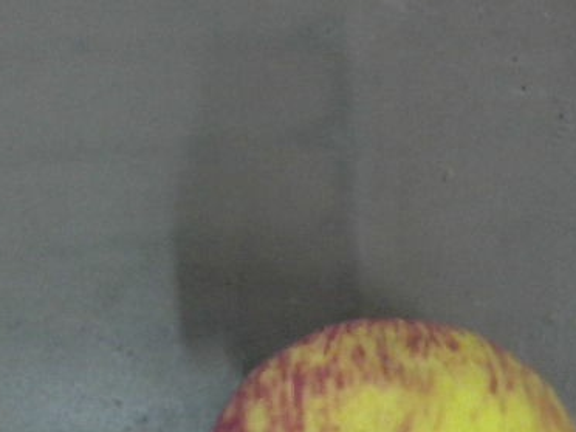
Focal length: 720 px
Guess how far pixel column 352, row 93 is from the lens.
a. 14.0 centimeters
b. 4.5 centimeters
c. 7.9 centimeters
a.

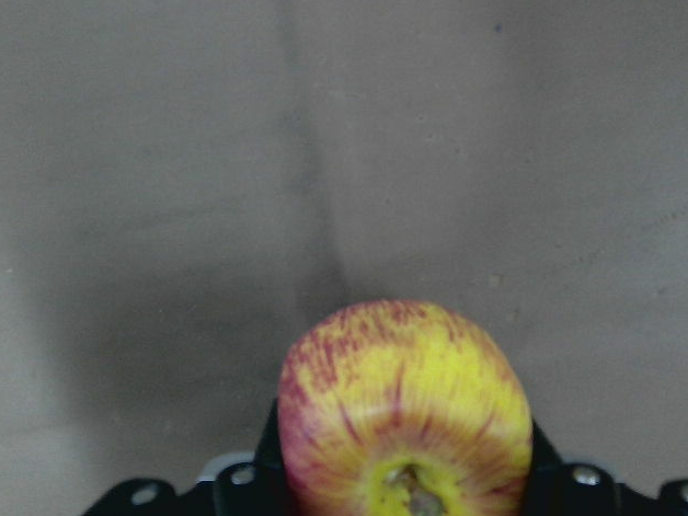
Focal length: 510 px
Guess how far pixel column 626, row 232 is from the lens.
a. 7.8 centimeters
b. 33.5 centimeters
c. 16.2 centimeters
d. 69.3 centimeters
c.

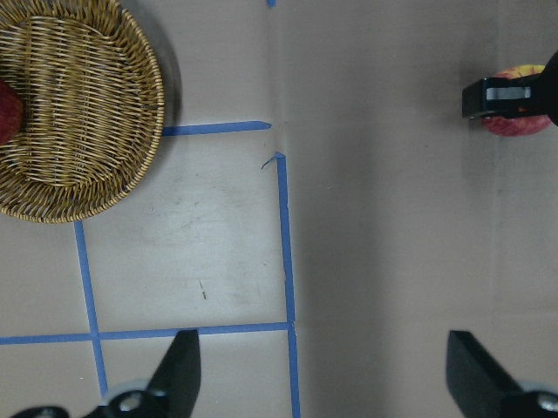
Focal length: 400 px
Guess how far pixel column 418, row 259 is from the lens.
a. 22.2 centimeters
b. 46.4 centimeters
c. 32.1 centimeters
b.

